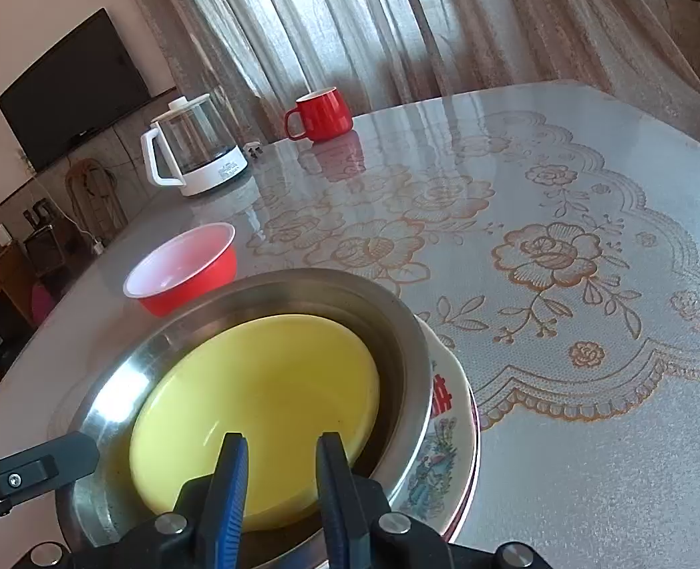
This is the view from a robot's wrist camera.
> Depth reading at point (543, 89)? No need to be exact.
roughly 675 millimetres
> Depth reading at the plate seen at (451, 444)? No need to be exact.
roughly 146 millimetres
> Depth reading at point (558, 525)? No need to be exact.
roughly 136 millimetres
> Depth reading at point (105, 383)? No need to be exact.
roughly 187 millimetres
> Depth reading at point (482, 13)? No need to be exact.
roughly 1381 millimetres
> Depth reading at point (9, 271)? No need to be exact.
roughly 2173 millimetres
